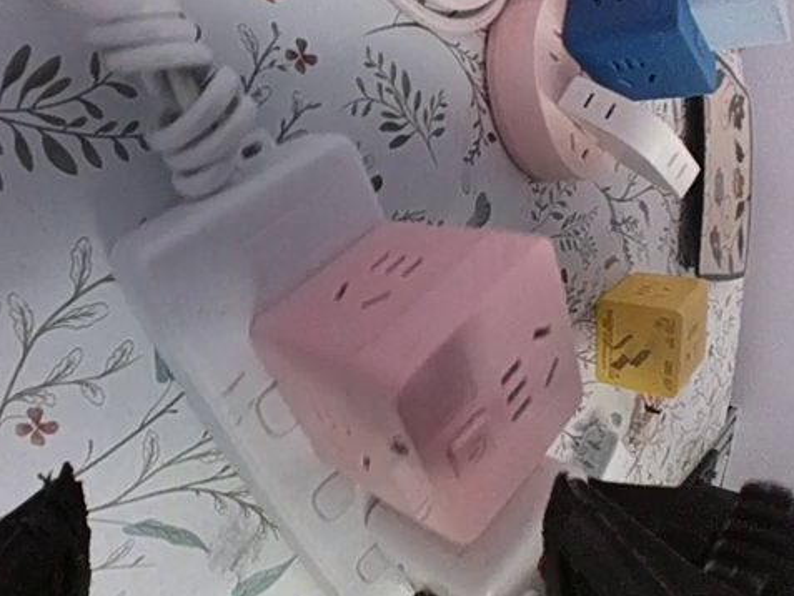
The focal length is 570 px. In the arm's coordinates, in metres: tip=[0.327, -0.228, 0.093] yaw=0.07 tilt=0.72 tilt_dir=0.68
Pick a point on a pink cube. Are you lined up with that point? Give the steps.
Pink cube: at (421, 360)
Spot straight below the gripper: (148, 383)
Offset right in the image ≈ 0.028 m
Offset up in the image ≈ 0.024 m
Image right, in the arm's axes = (cos(yaw), sin(yaw)) = (cos(0.07), sin(0.07)) = (0.998, 0.070)
Image up, in the arm's axes = (-sin(yaw), cos(yaw)) = (-0.070, 0.998)
Move = offset right × image right + offset up × image up = 0.028 × (0.998, 0.070) + 0.024 × (-0.070, 0.998) = (0.026, 0.026) m
New position = tip + move = (0.327, -0.228) + (0.026, 0.026) = (0.353, -0.202) m
Length of the move = √(0.026² + 0.026²) = 0.037 m
Lined up (within 0.02 m)? 0.037 ≥ 0.02, so no
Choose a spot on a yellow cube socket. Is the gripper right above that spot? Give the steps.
Yellow cube socket: at (655, 315)
Spot straight below the gripper: (148, 383)
Offset right in the image ≈ 0.276 m
Offset up in the image ≈ -0.011 m (measured parallel to the ground, though from here the point appears above the landing spot)
Image right, in the arm's axes = (cos(yaw), sin(yaw)) = (cos(0.07), sin(0.07)) = (0.998, 0.070)
Image up, in the arm's axes = (-sin(yaw), cos(yaw)) = (-0.070, 0.998)
Move = offset right × image right + offset up × image up = 0.276 × (0.998, 0.070) + (-0.011) × (-0.070, 0.998) = (0.276, 0.008) m
New position = tip + move = (0.327, -0.228) + (0.276, 0.008) = (0.603, -0.220) m
Length of the move = √(0.276² + 0.008²) = 0.276 m
Lined up (within 0.02 m)? 0.276 ≥ 0.02, so no
